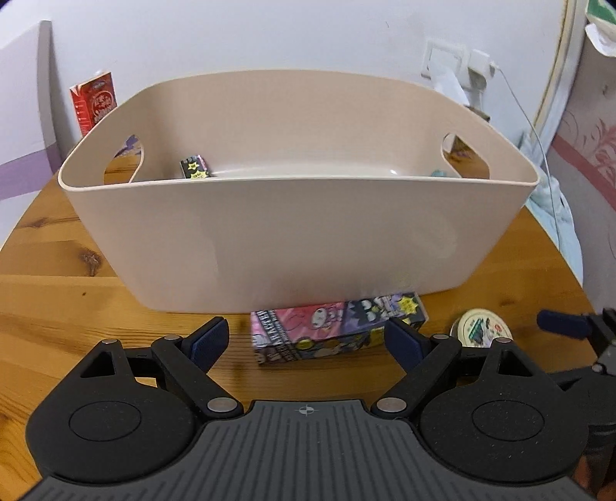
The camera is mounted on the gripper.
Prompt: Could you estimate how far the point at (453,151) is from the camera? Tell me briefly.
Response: Looks like 413 mm.

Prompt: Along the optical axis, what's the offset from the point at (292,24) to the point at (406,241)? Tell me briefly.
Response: Something like -254 mm.

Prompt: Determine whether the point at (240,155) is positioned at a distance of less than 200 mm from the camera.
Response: No

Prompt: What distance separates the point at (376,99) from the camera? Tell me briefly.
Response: The depth is 269 mm.

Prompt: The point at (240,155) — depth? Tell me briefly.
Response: It's about 297 mm away.

